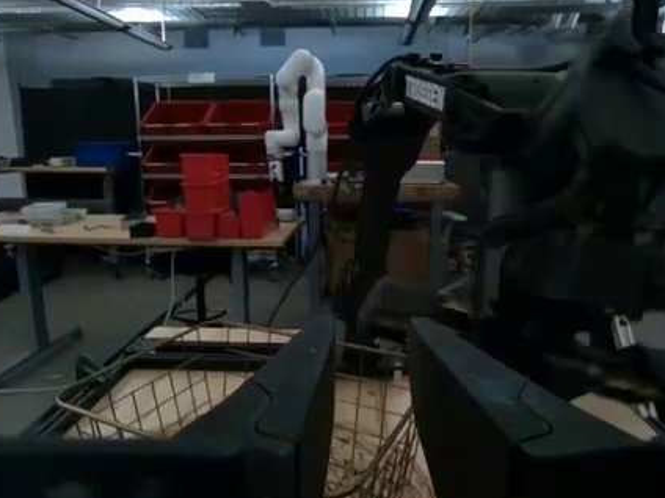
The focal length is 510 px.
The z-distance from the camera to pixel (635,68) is 0.26 meters.
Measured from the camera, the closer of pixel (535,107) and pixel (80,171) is pixel (535,107).
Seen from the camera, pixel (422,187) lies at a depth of 2.43 meters.
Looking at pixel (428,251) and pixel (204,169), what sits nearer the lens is pixel (204,169).
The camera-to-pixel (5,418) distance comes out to 2.21 meters.
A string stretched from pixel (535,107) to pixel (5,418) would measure 2.59 meters.
